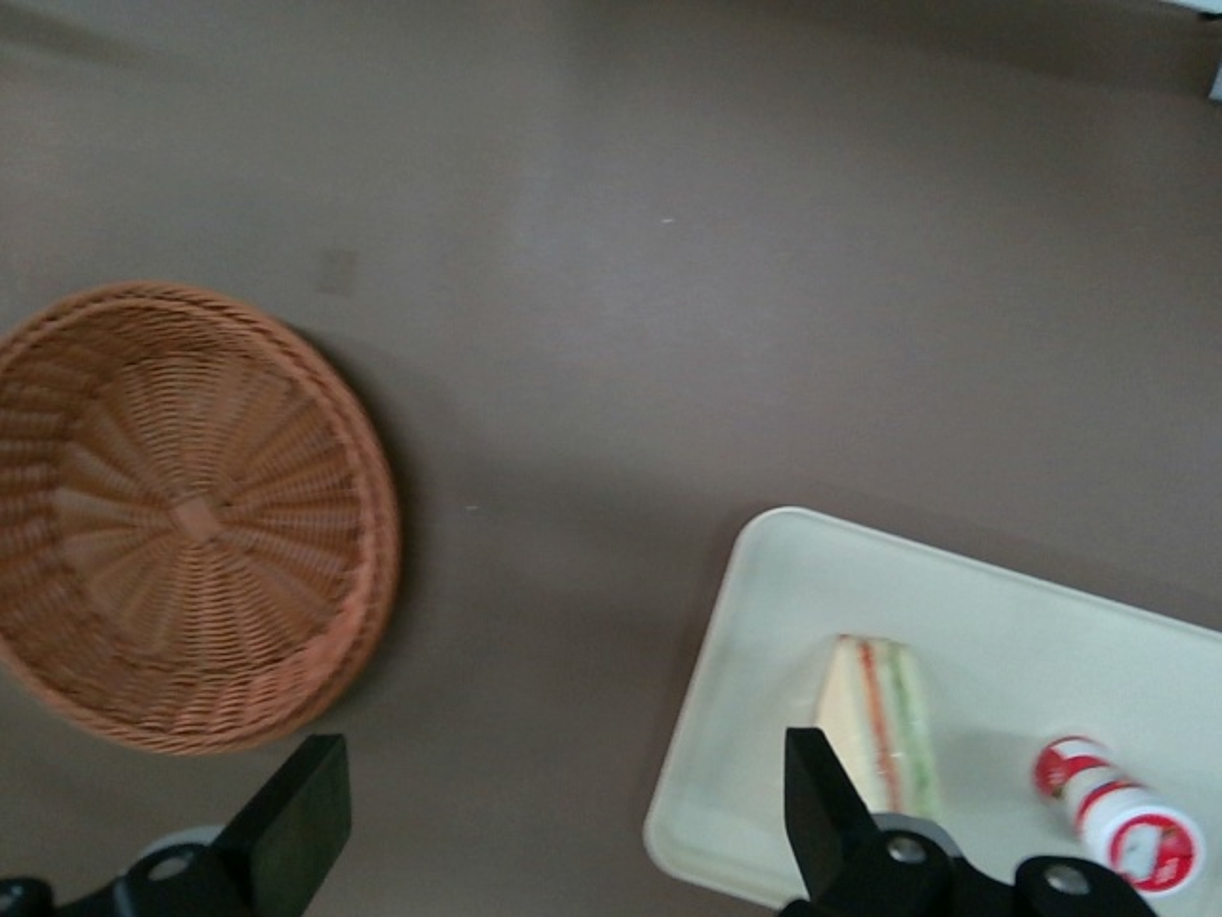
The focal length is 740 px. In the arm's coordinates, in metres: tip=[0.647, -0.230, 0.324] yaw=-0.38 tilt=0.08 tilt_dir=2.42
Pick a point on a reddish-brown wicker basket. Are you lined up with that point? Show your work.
Reddish-brown wicker basket: pixel (182, 516)
Where the gripper would land: (634, 481)
Error right in the image ≈ -0.303 m
Error up in the image ≈ -0.023 m
Image right, in the arm's axes = (cos(yaw), sin(yaw)) = (cos(-0.38), sin(-0.38)) = (0.929, -0.371)
Image up, in the arm's axes = (-sin(yaw), cos(yaw)) = (0.371, 0.929)
Move = error right × image right + error up × image up = -0.303 × (0.929, -0.371) + (-0.023) × (0.371, 0.929) = (-0.290, 0.091) m
Target = tip + move = (0.647, -0.230) + (-0.290, 0.091) = (0.357, -0.139) m
Distance to move = √((-0.290)² + 0.091²) = 0.304 m
Lined up (within 0.02 m)? 0.304 ≥ 0.02, so no
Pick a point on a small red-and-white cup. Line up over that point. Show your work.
Small red-and-white cup: pixel (1123, 818)
Where the gripper would land: (634, 481)
Error right in the image ≈ 0.268 m
Error up in the image ≈ -0.169 m
Image right, in the arm's axes = (cos(yaw), sin(yaw)) = (cos(-0.38), sin(-0.38)) = (0.929, -0.371)
Image up, in the arm's axes = (-sin(yaw), cos(yaw)) = (0.371, 0.929)
Move = error right × image right + error up × image up = 0.268 × (0.929, -0.371) + (-0.169) × (0.371, 0.929) = (0.186, -0.256) m
Target = tip + move = (0.647, -0.230) + (0.186, -0.256) = (0.833, -0.486) m
Distance to move = √(0.186² + (-0.256)²) = 0.316 m
Lined up before moving (within 0.02 m)? 0.316 ≥ 0.02, so no
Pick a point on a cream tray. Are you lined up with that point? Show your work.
Cream tray: pixel (995, 629)
Where the gripper would land: (634, 481)
Error right in the image ≈ 0.233 m
Error up in the image ≈ -0.094 m
Image right, in the arm's axes = (cos(yaw), sin(yaw)) = (cos(-0.38), sin(-0.38)) = (0.929, -0.371)
Image up, in the arm's axes = (-sin(yaw), cos(yaw)) = (0.371, 0.929)
Move = error right × image right + error up × image up = 0.233 × (0.929, -0.371) + (-0.094) × (0.371, 0.929) = (0.182, -0.174) m
Target = tip + move = (0.647, -0.230) + (0.182, -0.174) = (0.829, -0.404) m
Distance to move = √(0.182² + (-0.174)²) = 0.252 m
Lined up (within 0.02 m)? 0.252 ≥ 0.02, so no
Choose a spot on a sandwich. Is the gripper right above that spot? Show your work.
Sandwich: pixel (883, 721)
Where the gripper would land: (634, 481)
Error right in the image ≈ 0.155 m
Error up in the image ≈ -0.144 m
Image right, in the arm's axes = (cos(yaw), sin(yaw)) = (cos(-0.38), sin(-0.38)) = (0.929, -0.371)
Image up, in the arm's axes = (-sin(yaw), cos(yaw)) = (0.371, 0.929)
Move = error right × image right + error up × image up = 0.155 × (0.929, -0.371) + (-0.144) × (0.371, 0.929) = (0.091, -0.191) m
Target = tip + move = (0.647, -0.230) + (0.091, -0.191) = (0.738, -0.421) m
Distance to move = √(0.091² + (-0.191)²) = 0.212 m
Lined up (within 0.02 m)? 0.212 ≥ 0.02, so no
